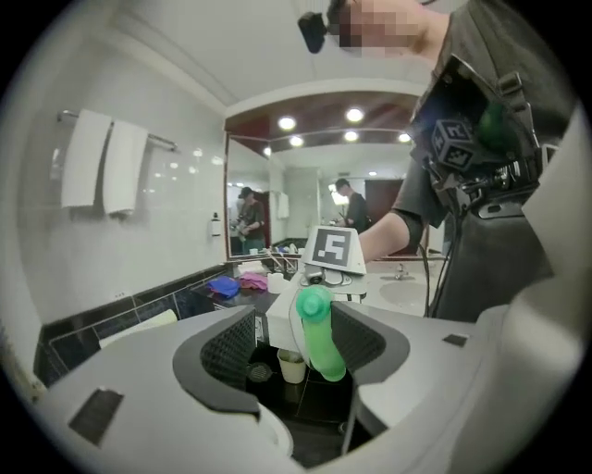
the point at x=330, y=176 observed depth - 2.29 metres
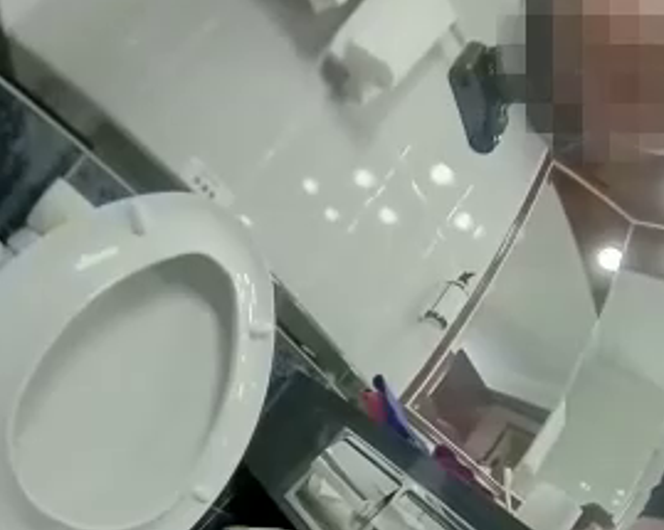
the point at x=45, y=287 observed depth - 0.25 metres
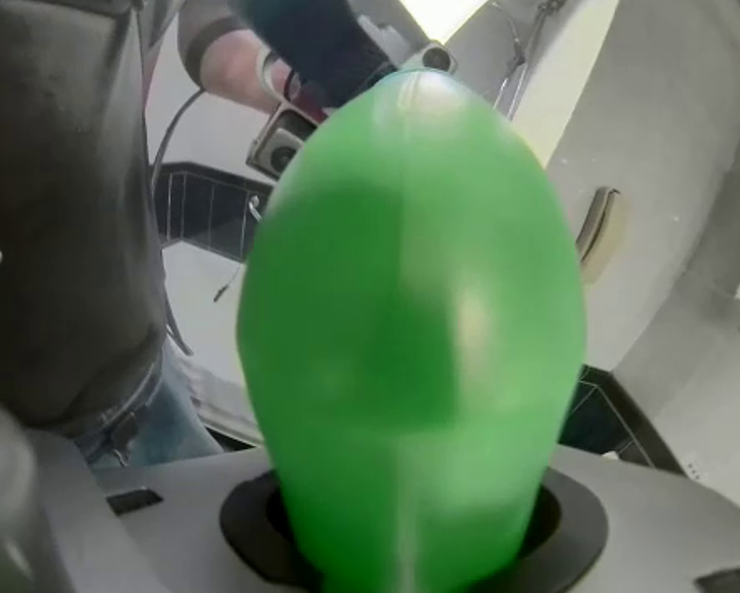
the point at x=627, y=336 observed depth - 0.52 metres
